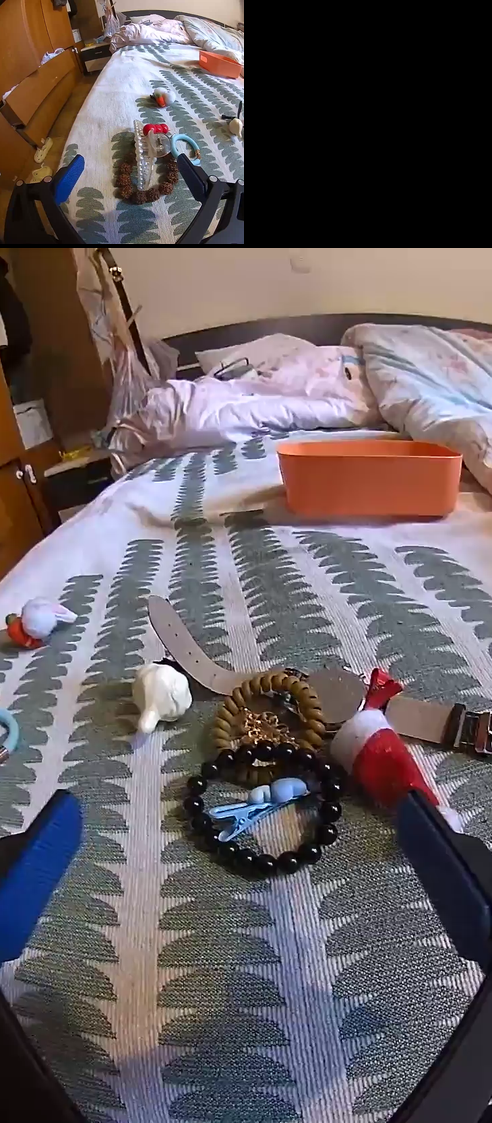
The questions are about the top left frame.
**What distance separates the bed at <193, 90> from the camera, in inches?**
Around 11 inches

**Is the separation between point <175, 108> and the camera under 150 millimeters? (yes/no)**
No

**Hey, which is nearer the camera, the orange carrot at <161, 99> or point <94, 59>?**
The orange carrot at <161, 99>

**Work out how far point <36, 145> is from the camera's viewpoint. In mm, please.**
Around 683 millimeters

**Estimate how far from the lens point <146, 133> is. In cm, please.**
Around 16 centimeters

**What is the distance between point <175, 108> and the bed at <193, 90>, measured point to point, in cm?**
Around 10 centimeters

